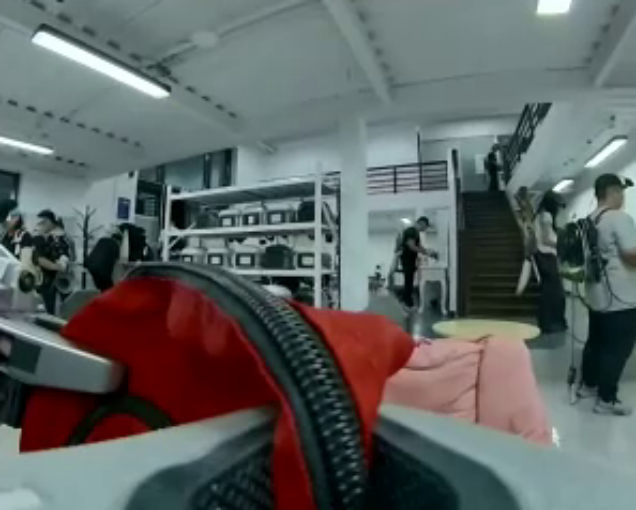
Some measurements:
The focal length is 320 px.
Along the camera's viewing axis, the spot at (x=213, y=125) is 3.6 m out.
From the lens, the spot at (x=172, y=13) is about 2.0 m away.
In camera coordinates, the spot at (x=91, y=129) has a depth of 3.9 m.
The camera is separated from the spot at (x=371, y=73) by 2.6 m.
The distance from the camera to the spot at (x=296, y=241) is 3.4 m.
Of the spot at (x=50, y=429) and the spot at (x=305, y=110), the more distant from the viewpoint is the spot at (x=305, y=110).
